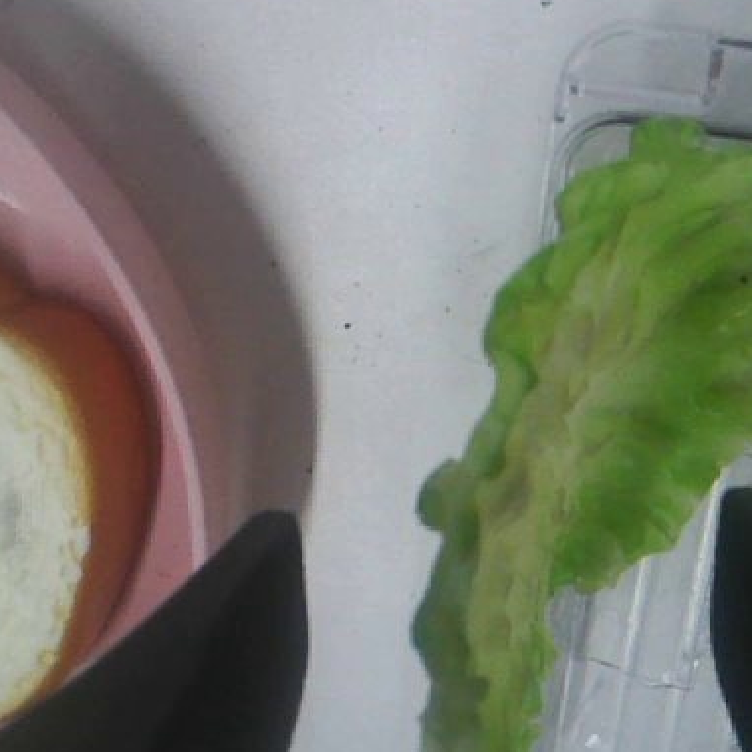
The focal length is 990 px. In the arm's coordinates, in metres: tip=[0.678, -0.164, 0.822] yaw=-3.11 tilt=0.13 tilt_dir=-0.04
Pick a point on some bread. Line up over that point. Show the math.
Bread: at (2, 425)
Going straight down, the gripper lands at: (492, 567)
Gap right in the picture ≈ -0.098 m
Gap up in the picture ≈ -0.015 m, after correcting for the viewing angle (in raw pixels, the point is above the landing spot)
Picture right, in the arm's axes = (cos(yaw), sin(yaw)) = (cos(-3.11), sin(-3.11)) = (-1.000, -0.032)
Picture up, in the arm's axes = (-sin(yaw), cos(yaw)) = (0.032, -1.000)
Move = gap right × picture right + gap up × picture up = -0.098 × (-1.000, -0.032) + (-0.015) × (0.032, -1.000) = (0.098, 0.018) m
Goal = tip + move = (0.678, -0.164) + (0.098, 0.018) = (0.776, -0.146) m
Distance to move = √(0.098² + 0.018²) = 0.100 m
Lined up to begin with (within 0.02 m)? 0.100 ≥ 0.02, so no
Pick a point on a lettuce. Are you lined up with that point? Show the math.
Lettuce: at (633, 340)
Going straight down, the gripper lands at: (492, 567)
Gap right in the picture ≈ 0.018 m
Gap up in the picture ≈ 0.005 m
Picture right, in the arm's axes = (cos(yaw), sin(yaw)) = (cos(-3.11), sin(-3.11)) = (-1.000, -0.032)
Picture up, in the arm's axes = (-sin(yaw), cos(yaw)) = (0.032, -1.000)
Move = gap right × picture right + gap up × picture up = 0.018 × (-1.000, -0.032) + 0.005 × (0.032, -1.000) = (-0.018, -0.006) m
Goal = tip + move = (0.678, -0.164) + (-0.018, -0.006) = (0.660, -0.170) m
Distance to move = √((-0.018)² + (-0.006)²) = 0.019 m
Lined up (within 0.02 m)? 0.019 < 0.02, so yes
